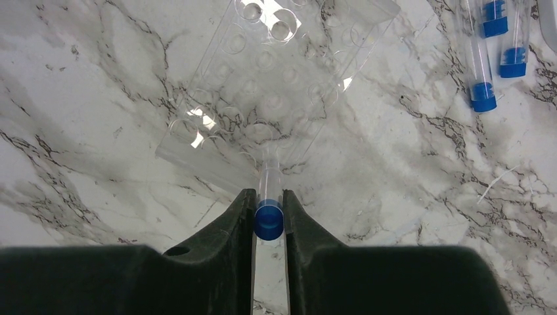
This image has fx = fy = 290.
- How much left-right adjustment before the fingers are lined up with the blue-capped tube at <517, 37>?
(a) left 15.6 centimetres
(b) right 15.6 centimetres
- (b) right 15.6 centimetres
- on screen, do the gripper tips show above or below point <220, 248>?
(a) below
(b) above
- (b) above
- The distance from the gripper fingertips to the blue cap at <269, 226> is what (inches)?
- 1.1 inches
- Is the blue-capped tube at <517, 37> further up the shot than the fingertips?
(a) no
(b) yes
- (b) yes
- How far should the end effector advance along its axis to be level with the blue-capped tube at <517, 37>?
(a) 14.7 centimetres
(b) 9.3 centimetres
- (b) 9.3 centimetres
